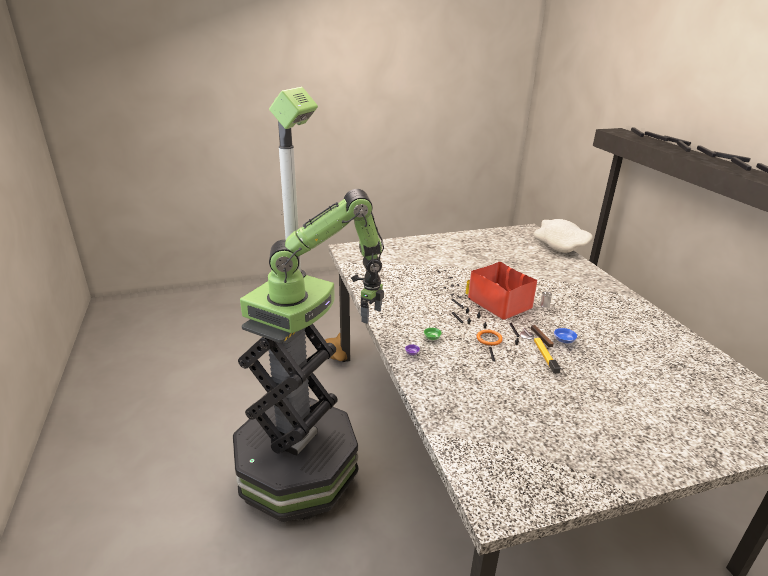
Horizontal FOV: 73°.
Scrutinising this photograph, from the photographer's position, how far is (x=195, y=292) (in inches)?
153.80

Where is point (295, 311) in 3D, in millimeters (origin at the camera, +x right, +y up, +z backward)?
(-313, -83, -1841)

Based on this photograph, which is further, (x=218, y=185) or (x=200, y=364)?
(x=218, y=185)

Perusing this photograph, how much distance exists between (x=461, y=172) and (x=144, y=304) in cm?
261.5

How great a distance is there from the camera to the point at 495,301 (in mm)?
2239

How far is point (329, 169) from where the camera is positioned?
3.877 meters

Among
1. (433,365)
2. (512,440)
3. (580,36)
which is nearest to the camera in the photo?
(512,440)

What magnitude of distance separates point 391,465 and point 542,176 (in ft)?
8.632

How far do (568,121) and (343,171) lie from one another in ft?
5.432

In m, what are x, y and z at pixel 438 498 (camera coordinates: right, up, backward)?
(0.243, -0.940, -2.323)

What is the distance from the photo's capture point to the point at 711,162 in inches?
97.67

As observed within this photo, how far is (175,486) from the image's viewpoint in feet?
7.711

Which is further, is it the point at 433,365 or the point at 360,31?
the point at 360,31

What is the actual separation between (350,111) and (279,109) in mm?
2120

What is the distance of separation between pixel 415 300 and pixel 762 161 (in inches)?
67.73

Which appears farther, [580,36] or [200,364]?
[580,36]

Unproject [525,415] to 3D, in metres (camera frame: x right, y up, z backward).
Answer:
(0.467, -0.421, -1.718)

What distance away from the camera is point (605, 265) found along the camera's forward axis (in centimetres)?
350.0

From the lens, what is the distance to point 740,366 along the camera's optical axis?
1.979 metres

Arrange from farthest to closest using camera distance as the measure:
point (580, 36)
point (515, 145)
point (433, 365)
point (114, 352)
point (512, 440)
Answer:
point (515, 145)
point (580, 36)
point (114, 352)
point (433, 365)
point (512, 440)

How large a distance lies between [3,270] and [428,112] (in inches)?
112.16

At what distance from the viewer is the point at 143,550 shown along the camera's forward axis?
2075 mm

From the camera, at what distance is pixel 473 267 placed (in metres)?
2.679
